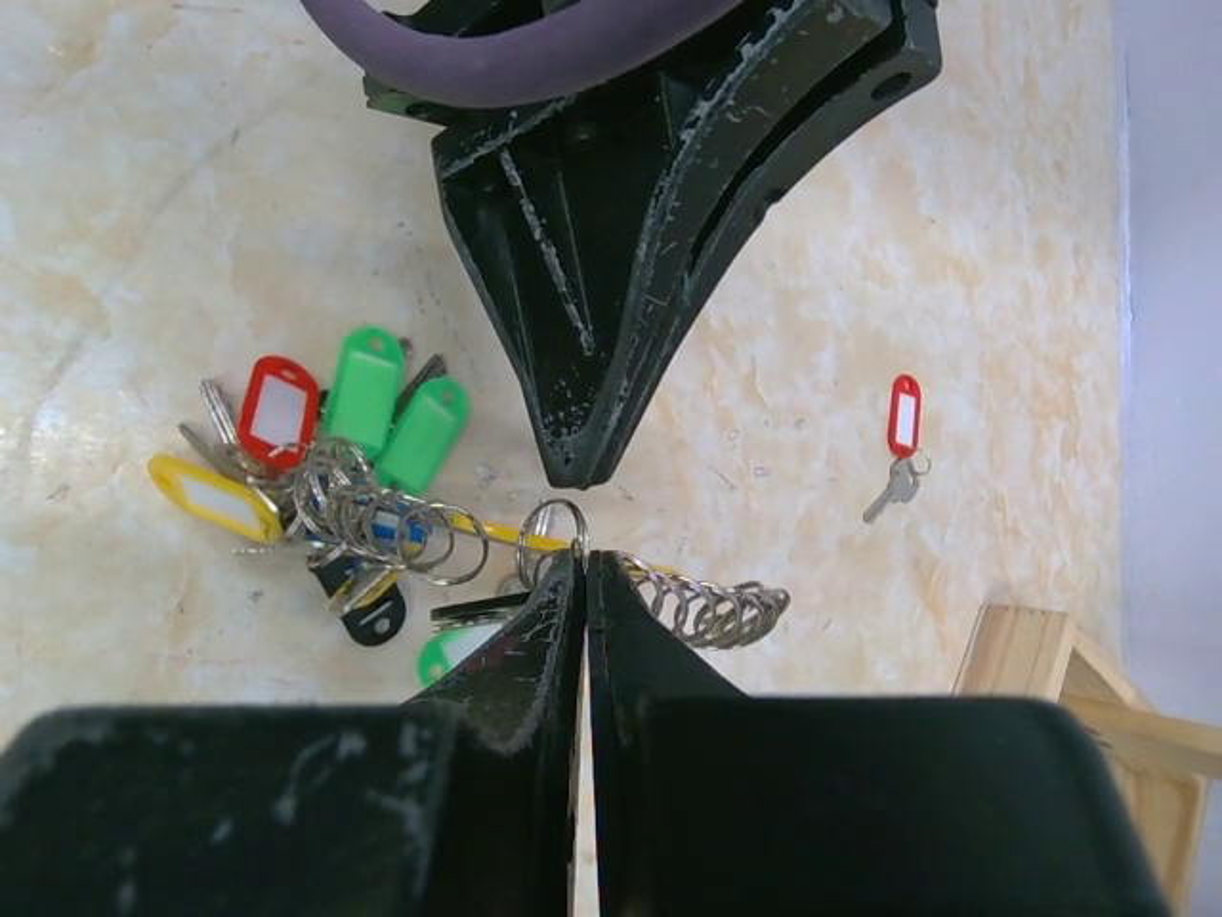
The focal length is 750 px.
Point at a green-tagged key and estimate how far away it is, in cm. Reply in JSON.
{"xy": [430, 425], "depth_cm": 26.9}
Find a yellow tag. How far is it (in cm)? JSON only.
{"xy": [214, 497], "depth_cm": 22.8}
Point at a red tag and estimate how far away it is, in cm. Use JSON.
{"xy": [277, 421], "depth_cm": 24.2}
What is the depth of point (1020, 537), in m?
0.497
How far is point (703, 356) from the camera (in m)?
0.350
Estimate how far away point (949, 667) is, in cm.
44.6
